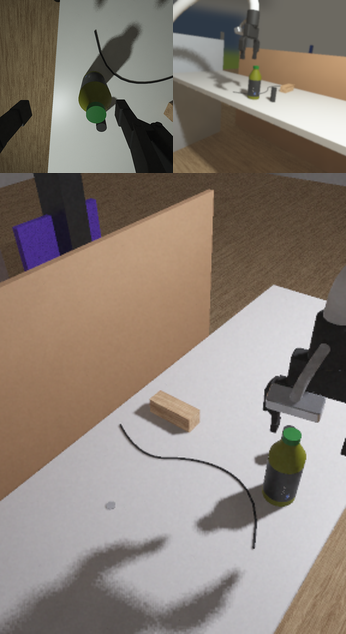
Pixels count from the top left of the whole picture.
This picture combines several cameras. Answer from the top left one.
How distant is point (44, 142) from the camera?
1.328 m

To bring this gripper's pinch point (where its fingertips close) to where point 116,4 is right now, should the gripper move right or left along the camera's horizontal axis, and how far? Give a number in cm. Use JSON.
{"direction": "right", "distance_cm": 8.5}

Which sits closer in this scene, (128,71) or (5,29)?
(128,71)

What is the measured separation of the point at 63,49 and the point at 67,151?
0.354 meters

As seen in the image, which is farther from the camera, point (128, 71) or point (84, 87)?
point (128, 71)

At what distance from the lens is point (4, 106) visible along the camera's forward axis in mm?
1181

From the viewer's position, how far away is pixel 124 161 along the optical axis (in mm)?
418

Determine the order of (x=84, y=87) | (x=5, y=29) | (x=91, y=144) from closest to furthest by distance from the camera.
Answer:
(x=84, y=87)
(x=91, y=144)
(x=5, y=29)

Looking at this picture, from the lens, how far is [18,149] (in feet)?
4.534

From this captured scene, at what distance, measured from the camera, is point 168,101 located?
0.330 meters

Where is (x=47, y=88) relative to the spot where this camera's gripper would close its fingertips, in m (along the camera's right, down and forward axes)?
(-0.369, -0.002, 0.967)

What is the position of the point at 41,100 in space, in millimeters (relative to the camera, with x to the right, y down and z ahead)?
(-454, 140, 1140)

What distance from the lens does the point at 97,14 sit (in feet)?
0.861

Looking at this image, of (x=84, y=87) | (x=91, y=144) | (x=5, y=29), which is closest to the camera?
(x=84, y=87)

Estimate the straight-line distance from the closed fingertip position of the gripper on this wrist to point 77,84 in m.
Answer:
0.197

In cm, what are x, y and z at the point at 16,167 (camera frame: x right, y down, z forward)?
(-94.1, 108.1, 149.6)

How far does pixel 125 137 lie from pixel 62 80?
0.254 m

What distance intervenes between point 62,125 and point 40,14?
35.75 inches

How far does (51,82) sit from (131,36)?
91.4 centimetres

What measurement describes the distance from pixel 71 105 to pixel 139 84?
0.207 meters

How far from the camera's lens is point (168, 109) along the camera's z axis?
33.0 cm

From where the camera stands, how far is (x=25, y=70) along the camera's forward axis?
1.042 m

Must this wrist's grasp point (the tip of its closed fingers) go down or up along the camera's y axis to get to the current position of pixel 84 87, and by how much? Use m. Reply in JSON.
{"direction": "up", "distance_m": 0.023}

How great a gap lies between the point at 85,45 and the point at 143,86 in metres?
0.195

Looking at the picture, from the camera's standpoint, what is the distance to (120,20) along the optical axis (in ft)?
0.869

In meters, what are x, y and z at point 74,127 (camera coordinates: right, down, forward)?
(-0.040, 0.137, 0.374)

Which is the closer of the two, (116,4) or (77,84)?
(116,4)
